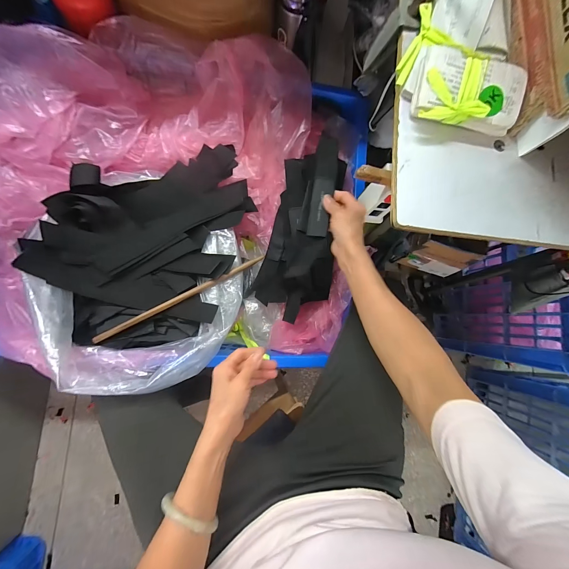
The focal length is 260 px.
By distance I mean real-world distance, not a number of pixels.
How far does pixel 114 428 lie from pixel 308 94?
2.376 ft

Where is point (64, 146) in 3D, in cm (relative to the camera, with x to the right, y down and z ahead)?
(-44.6, -28.0, 53.5)

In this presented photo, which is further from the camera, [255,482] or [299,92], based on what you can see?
[299,92]

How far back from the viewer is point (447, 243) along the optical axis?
731mm

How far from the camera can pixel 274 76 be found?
0.509 metres

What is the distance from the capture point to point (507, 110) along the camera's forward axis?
290 millimetres

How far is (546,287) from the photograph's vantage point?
558 millimetres

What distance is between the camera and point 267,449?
422mm

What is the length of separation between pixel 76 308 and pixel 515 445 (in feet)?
2.098

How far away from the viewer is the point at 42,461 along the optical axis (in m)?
0.799

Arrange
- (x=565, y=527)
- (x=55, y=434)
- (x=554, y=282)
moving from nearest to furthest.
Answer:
(x=565, y=527) → (x=554, y=282) → (x=55, y=434)

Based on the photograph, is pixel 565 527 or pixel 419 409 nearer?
pixel 565 527

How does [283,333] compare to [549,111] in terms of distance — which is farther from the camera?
[283,333]

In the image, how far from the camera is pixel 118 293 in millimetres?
502

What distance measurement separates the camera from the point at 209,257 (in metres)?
0.530

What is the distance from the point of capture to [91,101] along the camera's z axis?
0.538 metres

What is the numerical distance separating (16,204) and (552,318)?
48.99 inches

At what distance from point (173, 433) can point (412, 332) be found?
1.323ft

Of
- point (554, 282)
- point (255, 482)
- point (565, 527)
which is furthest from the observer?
point (554, 282)

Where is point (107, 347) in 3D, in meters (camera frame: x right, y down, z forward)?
(-0.330, 0.118, 0.494)

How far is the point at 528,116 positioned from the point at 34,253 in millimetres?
708

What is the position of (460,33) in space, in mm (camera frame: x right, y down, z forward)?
(194, -277, 292)

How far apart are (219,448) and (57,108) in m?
0.663
